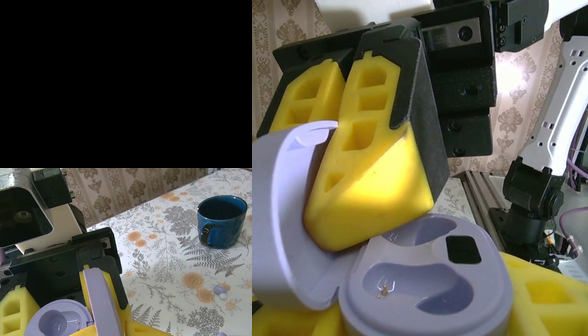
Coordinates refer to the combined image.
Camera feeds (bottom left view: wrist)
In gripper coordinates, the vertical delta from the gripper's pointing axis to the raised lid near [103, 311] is 2.4 cm up.
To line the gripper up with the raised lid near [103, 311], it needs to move 0.6 cm to the left.
